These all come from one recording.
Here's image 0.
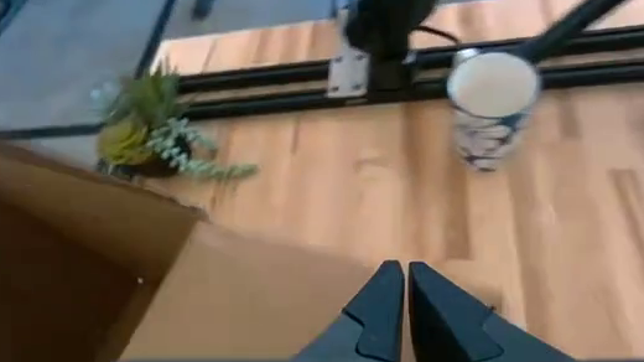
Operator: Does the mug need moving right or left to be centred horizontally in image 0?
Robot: Left
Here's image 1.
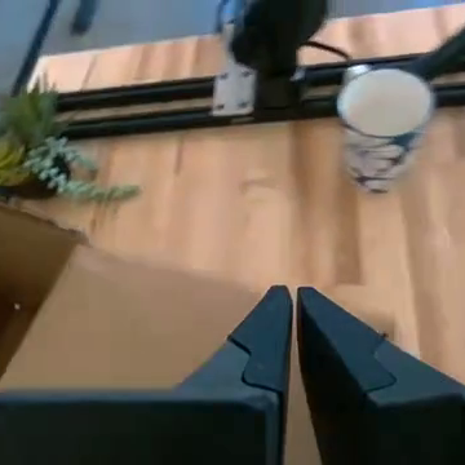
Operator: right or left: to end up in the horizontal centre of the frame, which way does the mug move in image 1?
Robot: Left
